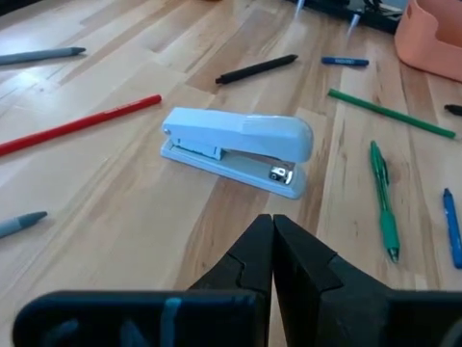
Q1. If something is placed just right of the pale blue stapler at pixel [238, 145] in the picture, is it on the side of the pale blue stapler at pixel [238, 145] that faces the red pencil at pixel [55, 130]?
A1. No

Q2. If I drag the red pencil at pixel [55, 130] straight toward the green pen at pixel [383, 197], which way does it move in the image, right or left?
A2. Right

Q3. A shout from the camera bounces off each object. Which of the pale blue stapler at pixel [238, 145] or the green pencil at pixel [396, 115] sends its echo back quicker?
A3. The pale blue stapler

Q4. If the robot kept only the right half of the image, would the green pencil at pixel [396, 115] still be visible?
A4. Yes

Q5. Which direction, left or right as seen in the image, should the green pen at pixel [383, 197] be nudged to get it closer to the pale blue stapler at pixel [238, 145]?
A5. Left

